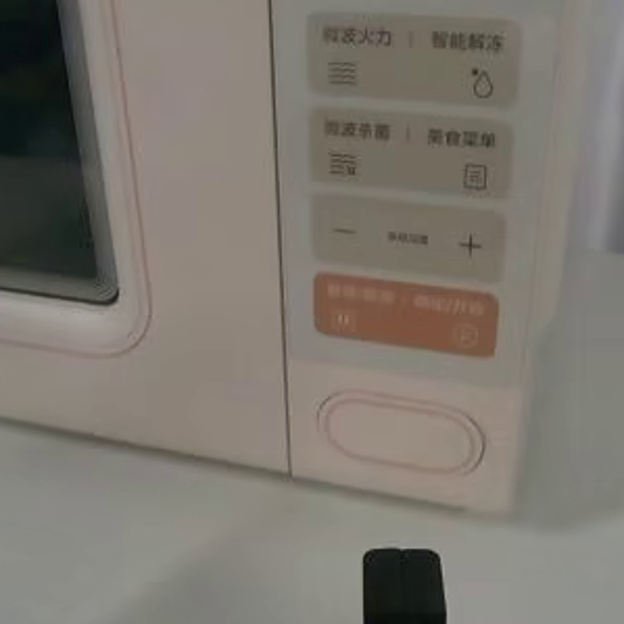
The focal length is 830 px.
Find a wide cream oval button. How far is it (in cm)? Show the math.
Position in the image: (405, 433)
Edges: (317, 419), (482, 447)
Size in the image = sqrt((482 - 317)**2 + (447 - 419)**2) = 167 px
Physical size ~ 5.7 cm
Distance = focal length * physical size / size in the image = 830 * 5.7 / 167 = 28.3 cm
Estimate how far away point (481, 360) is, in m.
0.259
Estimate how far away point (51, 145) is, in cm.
27.3
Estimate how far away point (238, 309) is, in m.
0.275
